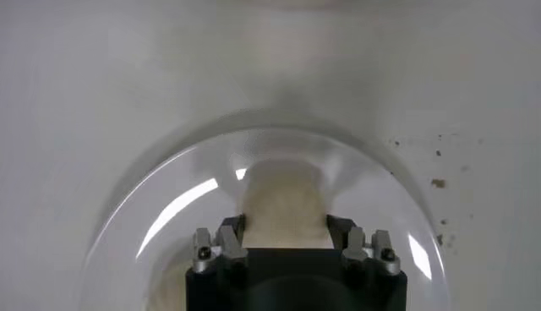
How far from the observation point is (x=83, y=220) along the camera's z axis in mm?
245

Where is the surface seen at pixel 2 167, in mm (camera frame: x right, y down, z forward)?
(-238, 10, 241)

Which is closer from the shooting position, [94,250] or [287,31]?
[94,250]

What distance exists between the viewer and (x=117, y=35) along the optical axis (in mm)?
250

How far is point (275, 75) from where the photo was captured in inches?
10.24

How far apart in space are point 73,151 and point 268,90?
18.4 centimetres

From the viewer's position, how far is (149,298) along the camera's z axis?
0.795ft

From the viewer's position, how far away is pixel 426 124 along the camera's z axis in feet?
0.899

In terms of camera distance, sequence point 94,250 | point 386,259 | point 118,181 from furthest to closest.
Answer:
1. point 118,181
2. point 94,250
3. point 386,259

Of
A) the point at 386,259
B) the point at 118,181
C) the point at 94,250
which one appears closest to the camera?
the point at 386,259

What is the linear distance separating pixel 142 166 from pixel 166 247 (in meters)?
0.075

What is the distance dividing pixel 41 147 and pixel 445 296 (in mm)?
387

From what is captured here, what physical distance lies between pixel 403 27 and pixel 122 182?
12.04 inches

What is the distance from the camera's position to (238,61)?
0.257 metres

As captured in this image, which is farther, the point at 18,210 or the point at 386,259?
the point at 18,210

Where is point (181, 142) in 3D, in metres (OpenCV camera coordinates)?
(-0.085, -0.013, 0.253)

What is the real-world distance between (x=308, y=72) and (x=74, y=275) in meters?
0.281

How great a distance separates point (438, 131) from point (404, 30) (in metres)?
0.106

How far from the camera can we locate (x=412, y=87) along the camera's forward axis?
0.272m

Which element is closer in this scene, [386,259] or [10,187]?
[386,259]

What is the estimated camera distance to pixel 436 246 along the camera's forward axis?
24.6 centimetres

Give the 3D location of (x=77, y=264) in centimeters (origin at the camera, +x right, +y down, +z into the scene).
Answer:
(-17.5, 9.6, 24.4)

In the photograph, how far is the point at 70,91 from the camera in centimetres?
24.6
